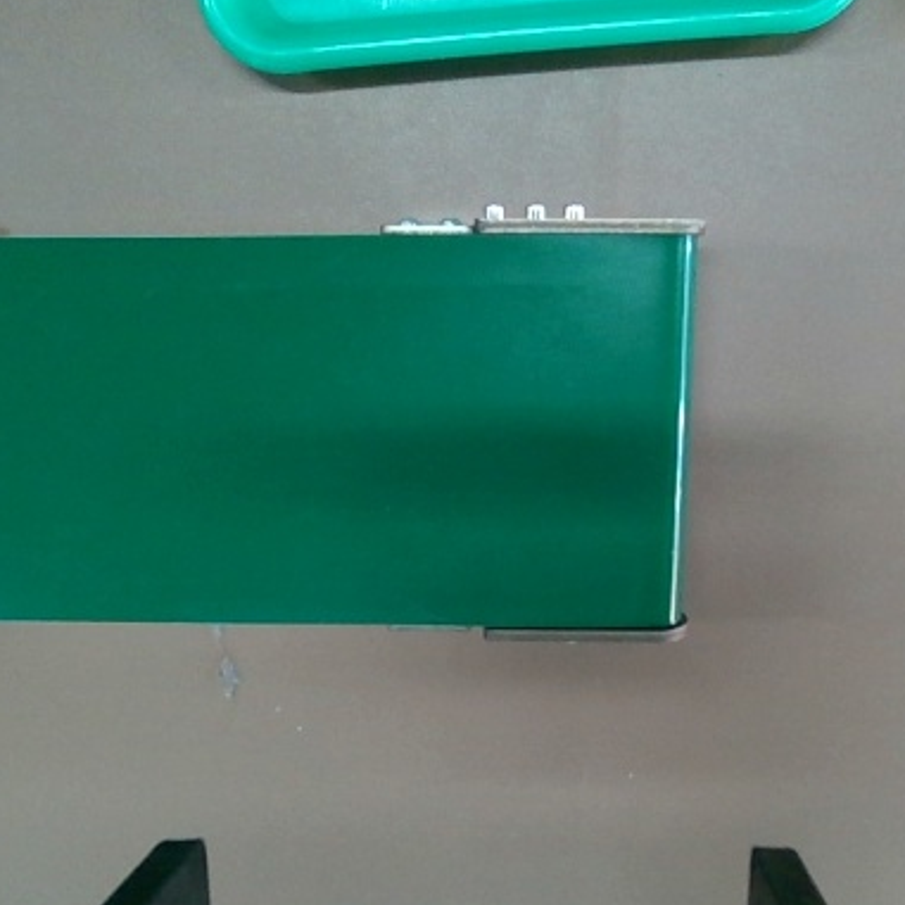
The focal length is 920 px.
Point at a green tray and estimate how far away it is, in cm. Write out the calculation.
Pixel: (286, 15)
Opposite edges: (205, 17), (832, 17)
Size in the image = 832 − 205 = 627 px
Real size ≈ 23.6 cm
Depth = focal length × real size / size in the image = 920 × 23.6 / 627 = 34.6 cm
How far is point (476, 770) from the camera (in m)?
0.467
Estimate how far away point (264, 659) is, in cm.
45.1
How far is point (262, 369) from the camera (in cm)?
33.8
